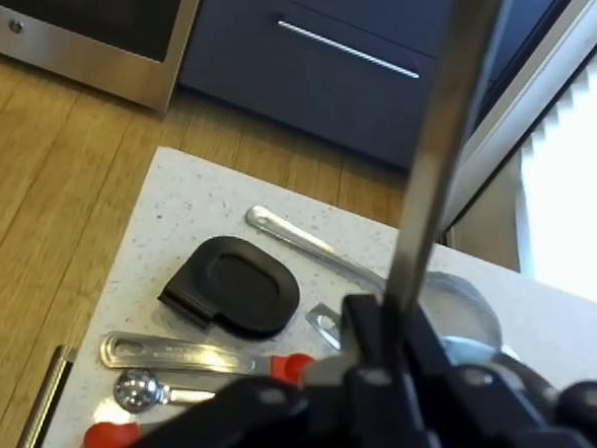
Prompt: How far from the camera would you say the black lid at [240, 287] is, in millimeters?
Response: 399 millimeters.

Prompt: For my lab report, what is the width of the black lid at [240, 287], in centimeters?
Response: Maybe 6.3 centimeters.

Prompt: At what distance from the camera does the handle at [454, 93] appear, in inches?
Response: Estimated at 4.7 inches.

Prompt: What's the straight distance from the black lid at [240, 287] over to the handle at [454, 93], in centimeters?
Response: Approximately 28.5 centimeters.

